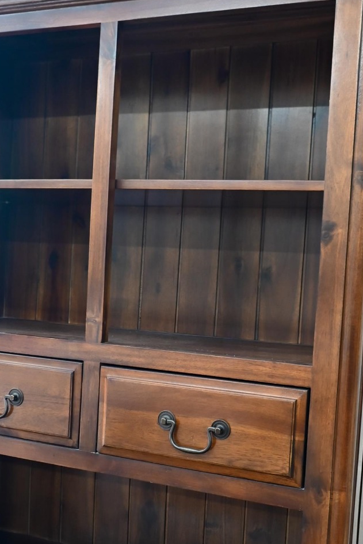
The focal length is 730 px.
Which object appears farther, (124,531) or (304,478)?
(124,531)

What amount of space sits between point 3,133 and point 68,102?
20 cm

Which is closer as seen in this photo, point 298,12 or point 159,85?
point 298,12

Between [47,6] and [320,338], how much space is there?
34.3 inches

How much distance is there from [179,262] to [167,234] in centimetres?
8

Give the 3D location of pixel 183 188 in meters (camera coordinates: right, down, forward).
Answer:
(0.00, -0.16, 1.41)

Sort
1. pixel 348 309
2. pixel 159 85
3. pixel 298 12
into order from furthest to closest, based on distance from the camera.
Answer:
pixel 159 85, pixel 298 12, pixel 348 309

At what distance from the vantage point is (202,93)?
1.74 metres

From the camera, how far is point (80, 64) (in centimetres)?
188

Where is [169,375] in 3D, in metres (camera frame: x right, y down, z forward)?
(-0.02, 0.20, 1.39)

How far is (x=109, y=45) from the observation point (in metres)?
1.47

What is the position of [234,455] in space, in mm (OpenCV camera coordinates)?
(98, 340, 1327)

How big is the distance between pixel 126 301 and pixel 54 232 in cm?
28

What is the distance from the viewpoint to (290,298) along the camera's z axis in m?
1.64

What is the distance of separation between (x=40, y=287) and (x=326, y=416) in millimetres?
935

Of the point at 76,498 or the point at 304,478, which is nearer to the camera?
the point at 304,478

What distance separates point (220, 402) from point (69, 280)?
0.69 metres

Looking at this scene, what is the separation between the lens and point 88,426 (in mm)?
1457

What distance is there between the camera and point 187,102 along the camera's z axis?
1.76 m

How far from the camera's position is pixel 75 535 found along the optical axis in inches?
73.1

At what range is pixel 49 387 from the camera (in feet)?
4.91

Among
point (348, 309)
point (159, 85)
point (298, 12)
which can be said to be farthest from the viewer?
point (159, 85)

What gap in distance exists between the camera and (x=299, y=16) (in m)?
1.51
